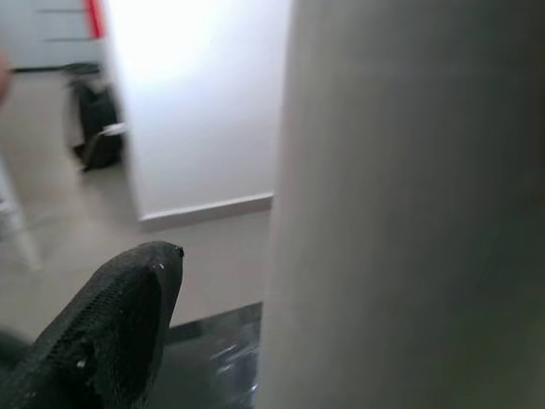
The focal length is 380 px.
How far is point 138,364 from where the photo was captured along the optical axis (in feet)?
0.243

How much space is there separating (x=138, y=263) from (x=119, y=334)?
1.5cm

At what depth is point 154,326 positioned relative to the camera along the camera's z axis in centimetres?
8.1

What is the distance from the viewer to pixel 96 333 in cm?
6.5

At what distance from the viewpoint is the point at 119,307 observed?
7.1 centimetres

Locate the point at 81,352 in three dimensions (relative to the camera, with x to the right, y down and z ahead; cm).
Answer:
(-3.1, 2.4, 6.2)

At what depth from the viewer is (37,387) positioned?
0.056 metres

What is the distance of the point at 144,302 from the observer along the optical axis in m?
0.078

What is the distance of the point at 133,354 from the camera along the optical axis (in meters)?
0.073

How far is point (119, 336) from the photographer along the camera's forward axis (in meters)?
0.070

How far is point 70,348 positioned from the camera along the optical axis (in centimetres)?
6.1

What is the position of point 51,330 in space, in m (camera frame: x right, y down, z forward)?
(-0.038, 0.021, 0.064)

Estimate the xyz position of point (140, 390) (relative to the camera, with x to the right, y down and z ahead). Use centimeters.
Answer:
(-2.6, 3.6, 7.3)
